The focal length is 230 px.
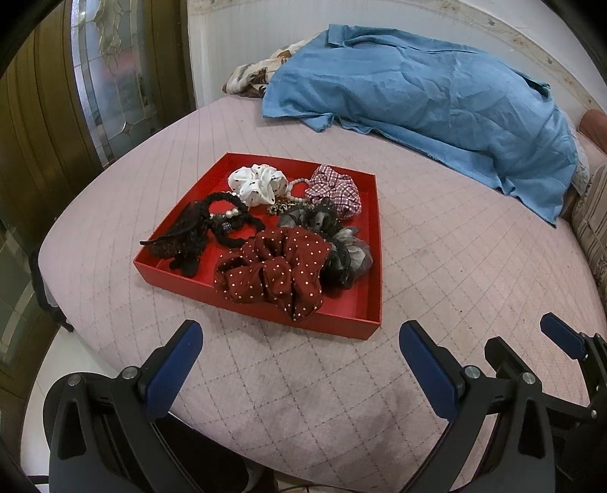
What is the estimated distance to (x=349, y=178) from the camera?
1.016 ft

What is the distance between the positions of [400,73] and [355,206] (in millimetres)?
511

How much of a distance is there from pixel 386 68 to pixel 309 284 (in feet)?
2.162

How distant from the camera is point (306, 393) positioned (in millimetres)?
164

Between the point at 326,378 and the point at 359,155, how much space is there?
0.410 m

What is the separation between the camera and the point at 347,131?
1.705 ft

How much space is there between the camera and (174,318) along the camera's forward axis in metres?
0.195

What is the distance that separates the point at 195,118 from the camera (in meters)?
0.564

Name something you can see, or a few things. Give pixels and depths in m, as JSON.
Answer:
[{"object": "red tray", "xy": [352, 322], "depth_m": 0.173}]

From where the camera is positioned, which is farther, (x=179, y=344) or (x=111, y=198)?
(x=111, y=198)

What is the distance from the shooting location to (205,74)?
852 millimetres

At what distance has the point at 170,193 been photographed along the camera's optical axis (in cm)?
32.0

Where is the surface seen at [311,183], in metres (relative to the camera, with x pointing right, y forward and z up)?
(0.013, 0.296, 0.093)

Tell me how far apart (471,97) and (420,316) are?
0.566 metres

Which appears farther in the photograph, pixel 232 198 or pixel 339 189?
pixel 339 189

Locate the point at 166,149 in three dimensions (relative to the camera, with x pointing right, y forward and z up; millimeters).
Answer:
(-316, 439, 246)

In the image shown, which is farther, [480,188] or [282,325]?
[480,188]

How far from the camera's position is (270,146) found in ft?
1.407
